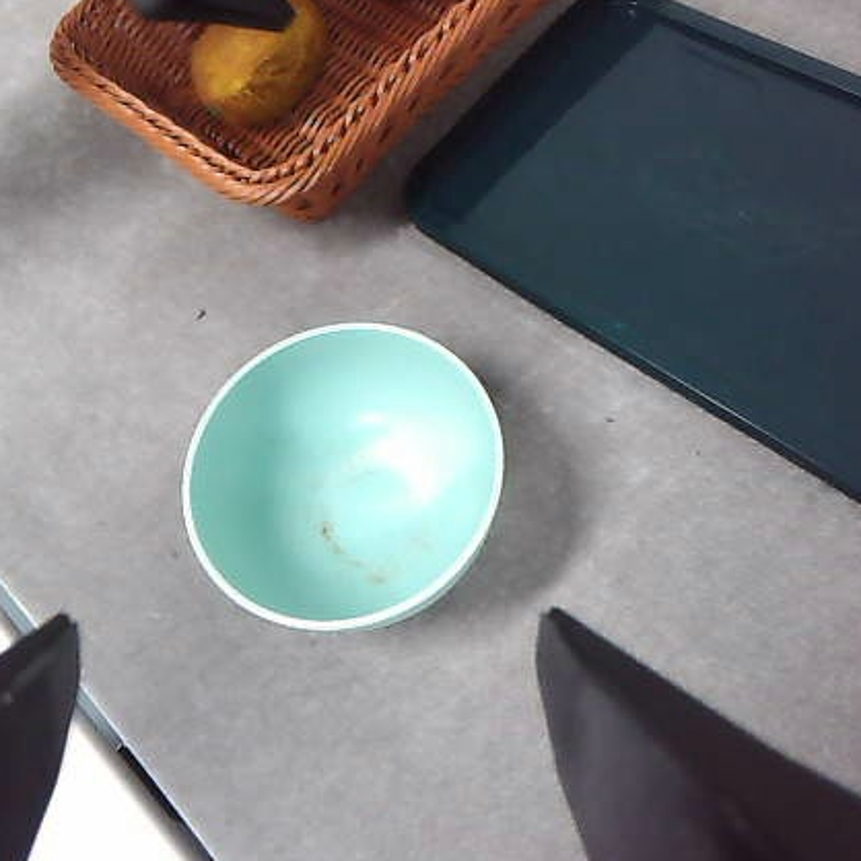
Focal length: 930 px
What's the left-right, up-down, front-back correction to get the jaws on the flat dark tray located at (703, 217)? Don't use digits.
Seven inches to the right / zero inches up / twelve inches forward.
